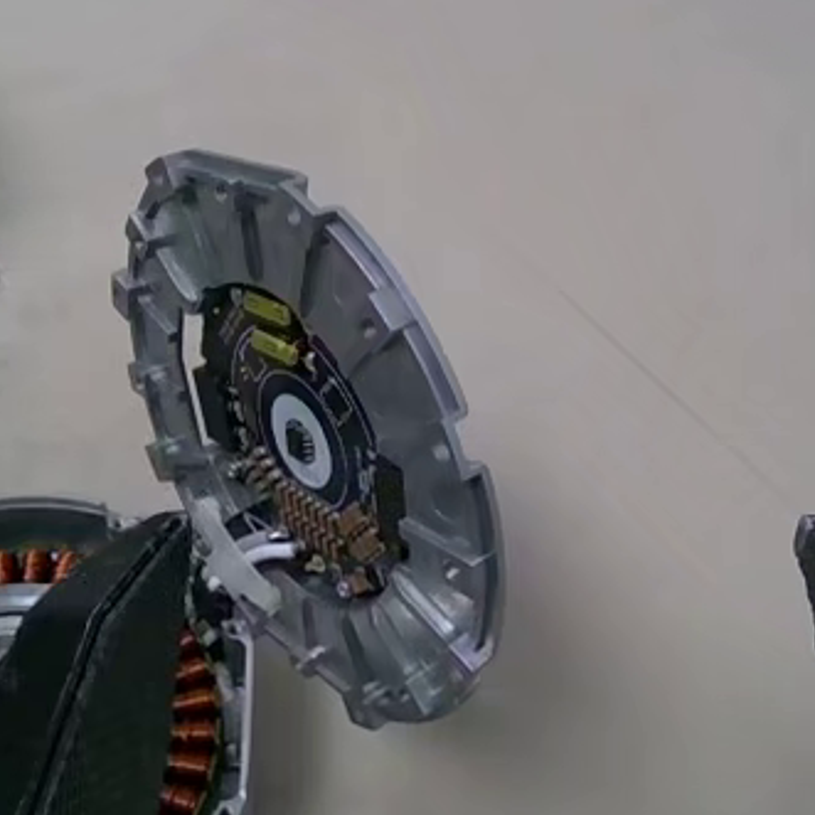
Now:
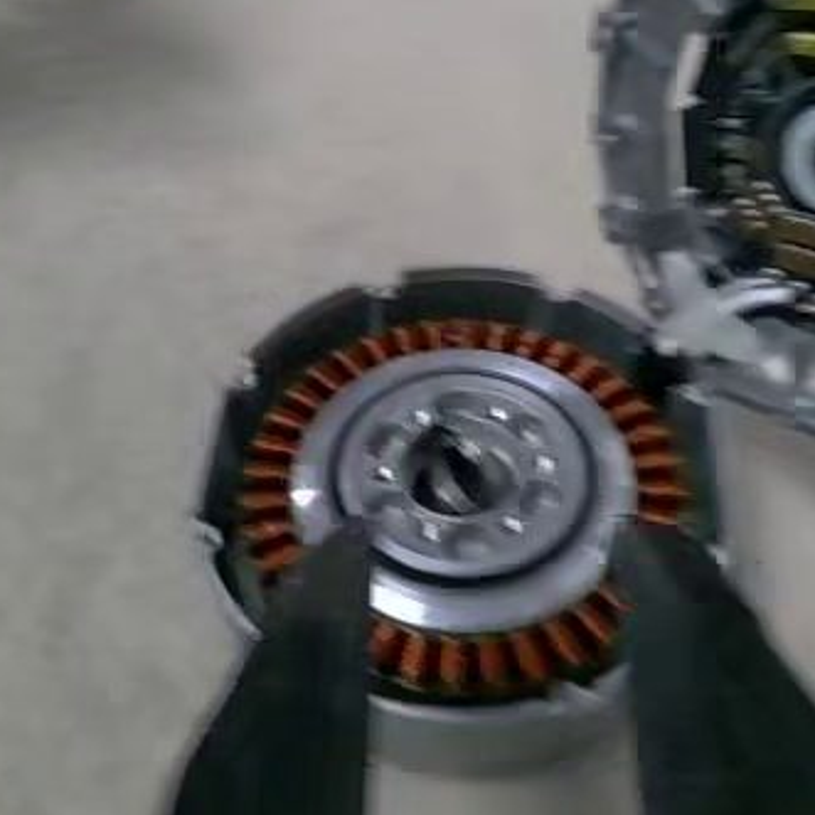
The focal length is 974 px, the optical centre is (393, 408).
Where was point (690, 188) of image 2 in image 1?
[212, 441]
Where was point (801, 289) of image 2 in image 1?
[301, 548]
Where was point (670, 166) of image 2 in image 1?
[197, 418]
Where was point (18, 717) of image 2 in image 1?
out of view
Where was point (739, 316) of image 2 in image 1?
[255, 566]
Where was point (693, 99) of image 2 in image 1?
[203, 364]
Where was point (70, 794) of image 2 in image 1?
out of view
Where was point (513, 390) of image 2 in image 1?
hidden
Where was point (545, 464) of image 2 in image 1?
hidden
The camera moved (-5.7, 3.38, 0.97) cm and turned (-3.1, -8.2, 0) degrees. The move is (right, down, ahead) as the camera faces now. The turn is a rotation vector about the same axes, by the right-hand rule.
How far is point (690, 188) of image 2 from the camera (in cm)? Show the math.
In image 1: (212, 441)
Lens distortion: small
Without the rotation = (212, 441) rotated by (3.1, 8.2, 0) degrees = (353, 388)
Shift in x = 353 − 690 = -337 px
Pixels from centre = 353 − 393 = -40 px
Depth = (focal length × move right − pixels from centre × move ahead) / shift = (974 × (-5.7) − (-40) × 0.97) / (-337) = (-5551.8 − (-38.8)) / (-337) = -5513 / (-337) = 16.4 cm
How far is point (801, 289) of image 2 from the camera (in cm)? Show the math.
In image 1: (301, 548)
Lens distortion: small
Without the rotation = (301, 548) rotated by (3.1, 8.2, 0) degrees = (441, 494)
Shift in x = 441 − 801 = -360 px
Pixels from centre = 441 − 393 = 48 px
Depth = (focal length × move right − pixels from centre × move ahead) / shift = (974 × (-5.7) − 48 × 0.97) / (-360) = (-5551.8 − 46.56) / (-360) = -5598.36 / (-360) = 15.6 cm
